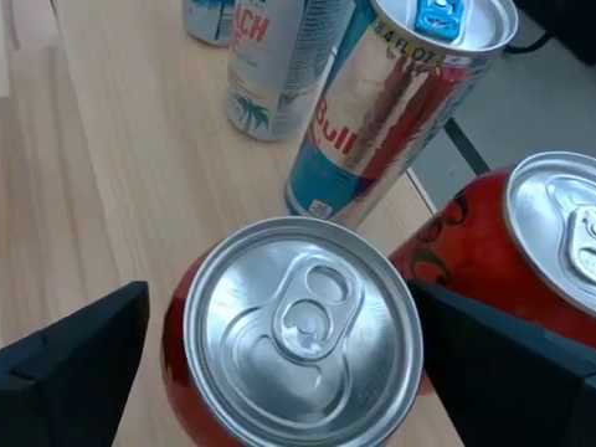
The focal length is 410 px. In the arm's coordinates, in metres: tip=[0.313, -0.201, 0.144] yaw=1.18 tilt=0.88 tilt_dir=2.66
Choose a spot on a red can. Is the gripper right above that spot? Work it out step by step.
Red can: at (298, 324)
Going straight down, the gripper lands at: (282, 294)
Offset right in the picture ≈ -0.001 m
Offset up in the picture ≈ -0.013 m
Picture right, in the arm's axes = (cos(yaw), sin(yaw)) = (cos(1.18), sin(1.18)) = (0.381, 0.925)
Picture up, in the arm's axes = (-sin(yaw), cos(yaw)) = (-0.925, 0.381)
Move = offset right * picture right + offset up * picture up = -0.001 * (0.381, 0.925) + (-0.013) * (-0.925, 0.381) = (0.012, -0.006) m
New position = tip + move = (0.313, -0.201) + (0.012, -0.006) = (0.325, -0.207) m
Distance to move = sqrt(0.012^2 + (-0.006)^2) = 0.013 m
Lined up (within 0.02 m)? 0.013 < 0.02, so yes
